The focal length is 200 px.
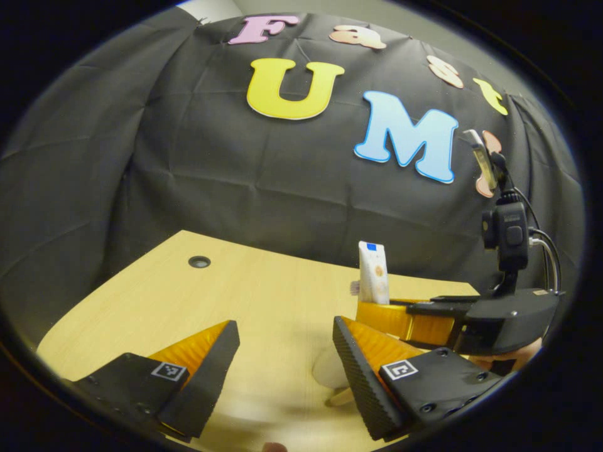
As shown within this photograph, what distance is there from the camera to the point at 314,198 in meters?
0.633

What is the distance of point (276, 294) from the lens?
17.32 inches

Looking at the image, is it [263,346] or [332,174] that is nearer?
[263,346]

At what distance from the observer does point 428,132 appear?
0.544m

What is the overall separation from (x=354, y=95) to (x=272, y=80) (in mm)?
282

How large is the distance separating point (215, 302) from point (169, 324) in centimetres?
11.8

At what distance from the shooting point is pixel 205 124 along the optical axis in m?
0.557

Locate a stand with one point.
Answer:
(507, 231)

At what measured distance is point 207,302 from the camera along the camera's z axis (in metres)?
0.356

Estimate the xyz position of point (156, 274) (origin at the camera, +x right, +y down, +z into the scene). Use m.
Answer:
(-0.352, 0.133, 0.384)

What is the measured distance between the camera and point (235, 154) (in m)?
0.592

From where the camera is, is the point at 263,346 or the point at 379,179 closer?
the point at 263,346

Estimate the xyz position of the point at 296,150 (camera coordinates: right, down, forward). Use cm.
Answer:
(-1.3, -26.9, 59.0)

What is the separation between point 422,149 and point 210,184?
75.7 centimetres

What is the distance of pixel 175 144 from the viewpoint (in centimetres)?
57.3

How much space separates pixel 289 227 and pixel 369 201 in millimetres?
285

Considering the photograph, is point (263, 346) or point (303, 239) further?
point (303, 239)

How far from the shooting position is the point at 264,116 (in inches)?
21.87
